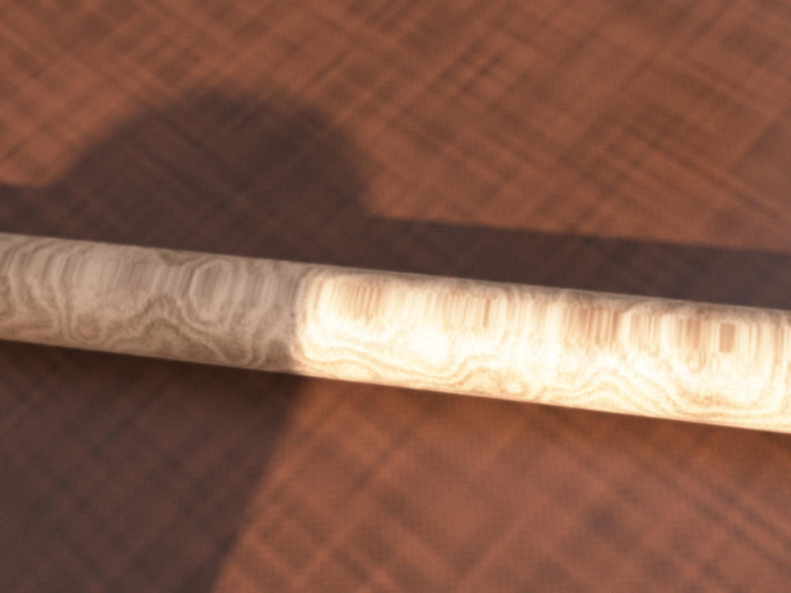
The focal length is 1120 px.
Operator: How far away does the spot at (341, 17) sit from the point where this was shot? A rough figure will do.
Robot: Close to 31 centimeters.
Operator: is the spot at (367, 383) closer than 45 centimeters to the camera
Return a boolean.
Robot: true
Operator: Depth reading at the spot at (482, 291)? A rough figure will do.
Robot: Around 24 centimeters.
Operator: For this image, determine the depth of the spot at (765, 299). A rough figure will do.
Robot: It's roughly 25 centimeters from the lens.
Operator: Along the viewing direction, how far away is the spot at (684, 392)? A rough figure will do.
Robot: It's roughly 22 centimeters from the lens.
